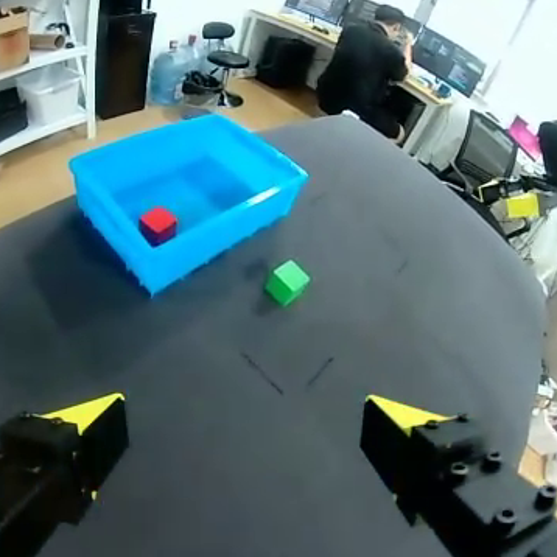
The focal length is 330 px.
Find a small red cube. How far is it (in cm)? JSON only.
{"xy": [157, 226], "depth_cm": 31.9}
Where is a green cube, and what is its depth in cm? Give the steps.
Location: (288, 280)
Edge pixels: (273, 296), (300, 268)
Size in pixels = √((300 − 273)² + (296 − 268)²) = 39 px
Real size ≈ 4.0 cm
Distance = focal length × real size / size in pixels = 330 × 4.0 / 39 = 33.8 cm
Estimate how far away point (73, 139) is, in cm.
154.5
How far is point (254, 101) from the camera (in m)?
2.26
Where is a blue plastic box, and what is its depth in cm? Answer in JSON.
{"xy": [226, 184], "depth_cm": 43.2}
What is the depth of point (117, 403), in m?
0.10
